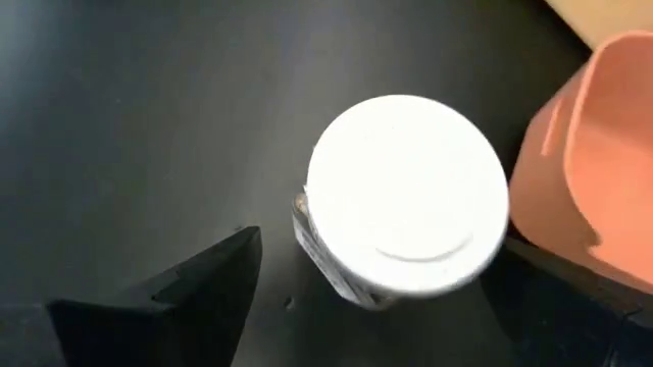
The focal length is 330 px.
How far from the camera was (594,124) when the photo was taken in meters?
0.20

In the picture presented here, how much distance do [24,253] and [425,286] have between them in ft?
0.64

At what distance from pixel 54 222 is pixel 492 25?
29.1 cm

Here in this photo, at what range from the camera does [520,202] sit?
166 mm

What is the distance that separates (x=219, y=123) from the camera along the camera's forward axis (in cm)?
19.0

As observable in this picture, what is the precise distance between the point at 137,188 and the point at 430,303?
0.546 ft

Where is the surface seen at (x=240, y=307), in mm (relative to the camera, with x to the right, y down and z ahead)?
(-24, 32, 88)

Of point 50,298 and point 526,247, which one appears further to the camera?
point 50,298

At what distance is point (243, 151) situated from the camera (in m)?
0.19

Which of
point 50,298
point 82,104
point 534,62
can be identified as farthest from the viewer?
point 534,62

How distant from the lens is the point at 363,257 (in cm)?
7.3

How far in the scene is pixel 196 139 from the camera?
0.19 m

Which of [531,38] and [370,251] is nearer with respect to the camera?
[370,251]

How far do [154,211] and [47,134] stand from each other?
0.250ft

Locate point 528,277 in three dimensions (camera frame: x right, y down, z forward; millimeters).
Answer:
(48, 22, 80)

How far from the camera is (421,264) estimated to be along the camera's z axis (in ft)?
0.24

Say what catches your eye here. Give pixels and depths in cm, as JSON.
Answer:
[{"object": "white-capped jar", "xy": [406, 199], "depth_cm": 7.7}]

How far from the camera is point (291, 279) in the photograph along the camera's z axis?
0.17 metres
